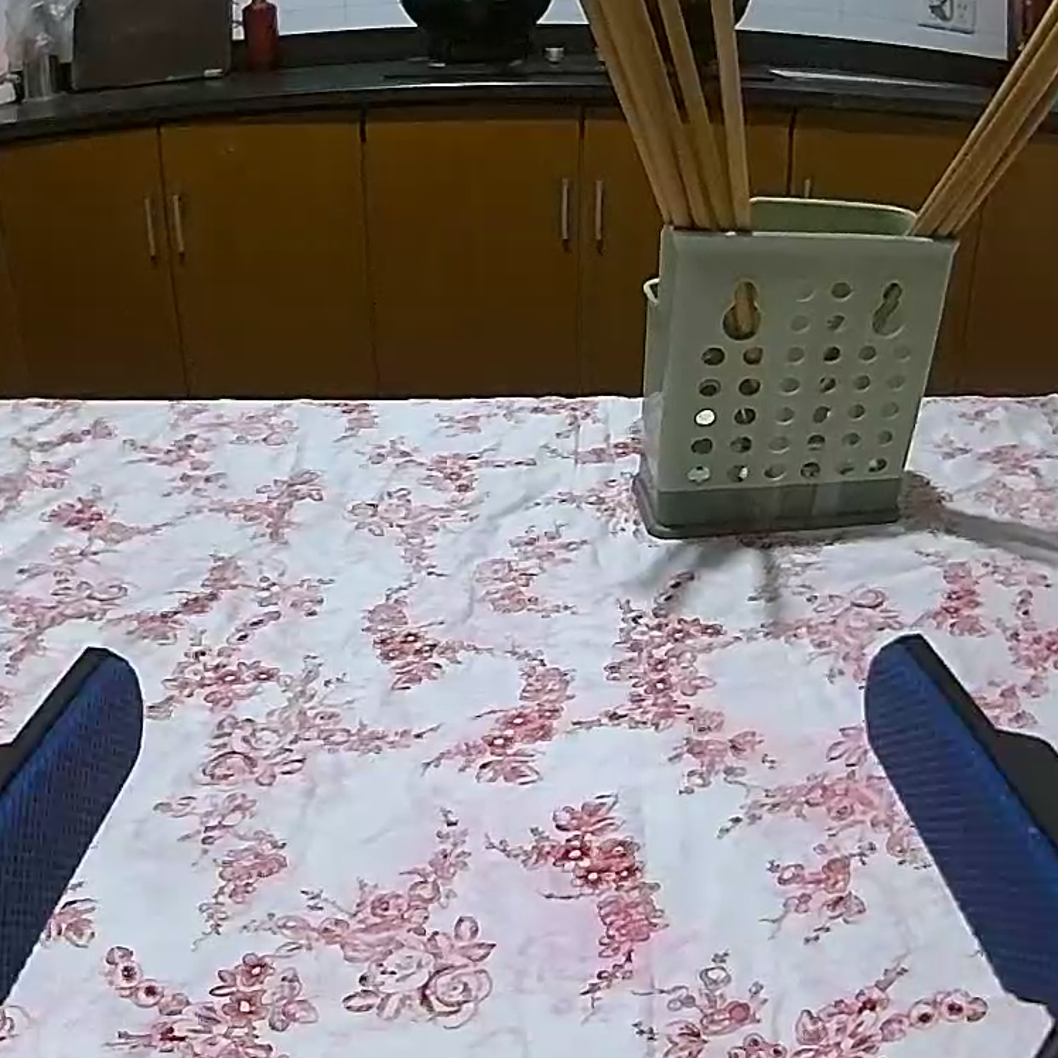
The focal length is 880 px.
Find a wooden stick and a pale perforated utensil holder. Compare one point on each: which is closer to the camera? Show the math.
Wooden stick: at (739, 154), depth ≈ 31.1 cm
Pale perforated utensil holder: at (778, 416), depth ≈ 37.7 cm
Comparison: 31.1 < 37.7
Closer: wooden stick
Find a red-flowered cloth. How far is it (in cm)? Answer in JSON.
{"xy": [504, 927], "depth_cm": 21.0}
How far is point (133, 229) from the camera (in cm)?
152.0
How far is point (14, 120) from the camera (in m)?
1.50
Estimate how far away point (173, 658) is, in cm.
31.0
